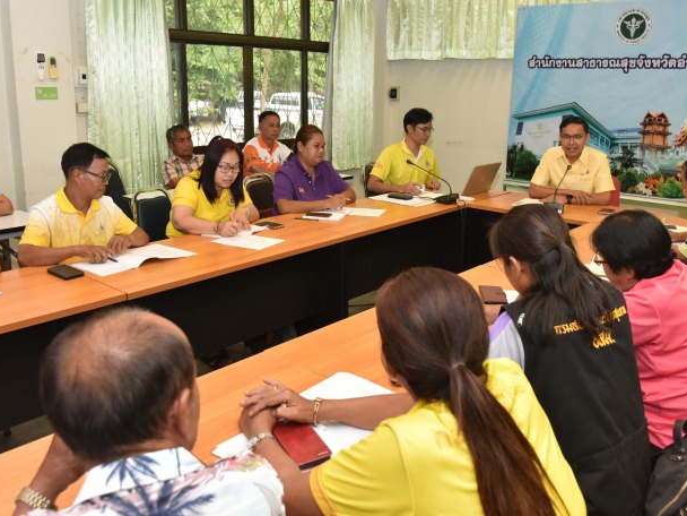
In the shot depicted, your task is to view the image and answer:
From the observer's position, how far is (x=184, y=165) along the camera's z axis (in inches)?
204

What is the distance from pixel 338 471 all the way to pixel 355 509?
0.21 feet

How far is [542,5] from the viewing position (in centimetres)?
549

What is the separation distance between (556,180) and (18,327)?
3.54 meters

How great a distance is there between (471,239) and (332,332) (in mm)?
2669

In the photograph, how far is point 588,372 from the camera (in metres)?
1.33

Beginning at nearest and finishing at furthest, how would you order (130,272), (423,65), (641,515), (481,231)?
(641,515)
(130,272)
(481,231)
(423,65)

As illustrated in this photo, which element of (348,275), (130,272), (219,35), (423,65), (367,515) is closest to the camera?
(367,515)

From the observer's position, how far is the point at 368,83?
22.1 ft

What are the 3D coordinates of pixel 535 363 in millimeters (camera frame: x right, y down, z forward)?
(392, 216, 1363)

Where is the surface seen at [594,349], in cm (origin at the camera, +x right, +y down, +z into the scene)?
(51, 18, 134)

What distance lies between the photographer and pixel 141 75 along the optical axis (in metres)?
5.03

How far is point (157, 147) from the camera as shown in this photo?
17.2 ft

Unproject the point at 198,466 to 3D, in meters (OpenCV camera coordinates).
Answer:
(-0.18, 0.26, 0.83)

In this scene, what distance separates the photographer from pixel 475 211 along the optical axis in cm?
449

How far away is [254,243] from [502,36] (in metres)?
3.86

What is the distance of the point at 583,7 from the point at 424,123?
64.2 inches

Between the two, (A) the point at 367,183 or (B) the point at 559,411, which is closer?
(B) the point at 559,411

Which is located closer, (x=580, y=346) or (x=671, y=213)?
(x=580, y=346)

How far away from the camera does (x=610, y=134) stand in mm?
5154

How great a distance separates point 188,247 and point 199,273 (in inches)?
17.6

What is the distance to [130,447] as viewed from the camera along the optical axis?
826 mm

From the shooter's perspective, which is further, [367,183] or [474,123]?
[474,123]
